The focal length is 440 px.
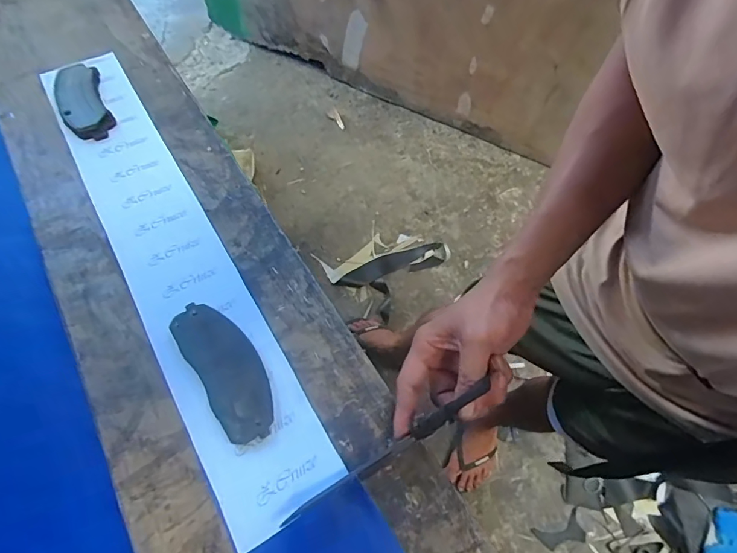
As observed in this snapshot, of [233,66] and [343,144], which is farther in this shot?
[233,66]

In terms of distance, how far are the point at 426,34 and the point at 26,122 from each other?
1.337m

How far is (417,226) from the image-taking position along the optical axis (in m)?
1.589

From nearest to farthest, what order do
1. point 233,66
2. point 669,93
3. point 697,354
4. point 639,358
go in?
point 669,93 → point 697,354 → point 639,358 → point 233,66

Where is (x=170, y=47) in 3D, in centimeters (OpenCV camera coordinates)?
(-95.2, -110.3, 212.1)

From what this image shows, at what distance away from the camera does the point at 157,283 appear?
462 mm

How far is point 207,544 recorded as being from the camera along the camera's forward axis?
34.8cm

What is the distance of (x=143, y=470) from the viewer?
14.75 inches

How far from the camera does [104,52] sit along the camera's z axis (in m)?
0.647

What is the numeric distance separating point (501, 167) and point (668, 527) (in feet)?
4.175

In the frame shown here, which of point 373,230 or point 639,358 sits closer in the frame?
point 639,358

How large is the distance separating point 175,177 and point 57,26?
15.71 inches

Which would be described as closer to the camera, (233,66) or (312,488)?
(312,488)

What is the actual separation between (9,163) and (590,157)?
655mm

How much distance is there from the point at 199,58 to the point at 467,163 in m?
1.384

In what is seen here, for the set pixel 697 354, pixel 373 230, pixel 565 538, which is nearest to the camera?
pixel 697 354

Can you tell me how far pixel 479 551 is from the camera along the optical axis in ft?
1.144

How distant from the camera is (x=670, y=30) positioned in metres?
0.230

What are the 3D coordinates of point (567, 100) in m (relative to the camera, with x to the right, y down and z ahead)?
(0.704, -0.624, 1.561)

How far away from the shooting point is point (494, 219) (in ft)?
5.322

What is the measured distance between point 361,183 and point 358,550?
1.431 m

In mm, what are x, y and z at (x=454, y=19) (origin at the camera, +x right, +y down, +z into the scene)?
(286, -859, 1470)

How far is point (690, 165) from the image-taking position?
262 millimetres
